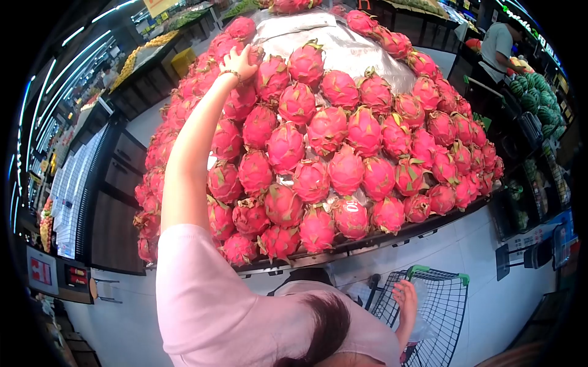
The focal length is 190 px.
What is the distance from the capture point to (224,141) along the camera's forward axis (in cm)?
42.6

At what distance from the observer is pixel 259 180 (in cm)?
43.6

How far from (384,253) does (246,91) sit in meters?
1.25

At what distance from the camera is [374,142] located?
411 mm

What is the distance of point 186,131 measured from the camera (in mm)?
251

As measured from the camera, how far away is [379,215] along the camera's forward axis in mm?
447

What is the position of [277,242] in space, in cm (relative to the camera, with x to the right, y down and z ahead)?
(-4.8, 12.8, 45.1)

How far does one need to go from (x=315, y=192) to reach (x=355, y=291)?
1.08 meters

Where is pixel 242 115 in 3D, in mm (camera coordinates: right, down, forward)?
(-140, -190, 442)

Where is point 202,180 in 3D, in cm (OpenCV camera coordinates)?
(-14.3, -1.5, 25.9)

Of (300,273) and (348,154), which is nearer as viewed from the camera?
(348,154)

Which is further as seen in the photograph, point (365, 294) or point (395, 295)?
point (365, 294)

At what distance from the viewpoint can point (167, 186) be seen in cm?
22.0

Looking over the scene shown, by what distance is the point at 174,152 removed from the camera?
0.24 metres

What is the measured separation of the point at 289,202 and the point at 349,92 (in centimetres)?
30.6

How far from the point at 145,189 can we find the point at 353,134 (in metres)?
0.75

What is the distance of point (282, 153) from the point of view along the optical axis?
0.41m

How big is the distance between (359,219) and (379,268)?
994 mm

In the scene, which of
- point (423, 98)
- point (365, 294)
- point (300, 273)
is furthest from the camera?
point (365, 294)

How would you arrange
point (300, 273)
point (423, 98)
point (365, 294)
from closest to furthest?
point (423, 98) < point (300, 273) < point (365, 294)

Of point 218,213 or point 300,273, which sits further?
point 300,273

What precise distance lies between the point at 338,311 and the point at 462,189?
521mm

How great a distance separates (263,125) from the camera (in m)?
0.42
